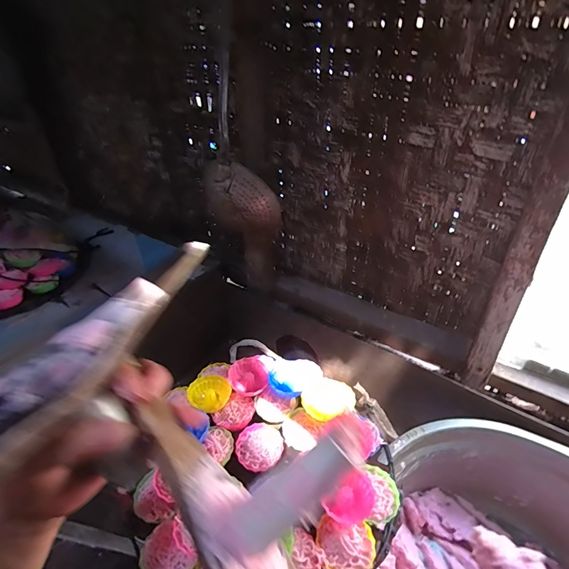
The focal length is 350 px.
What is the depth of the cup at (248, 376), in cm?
53.6
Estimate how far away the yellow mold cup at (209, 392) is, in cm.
51.2
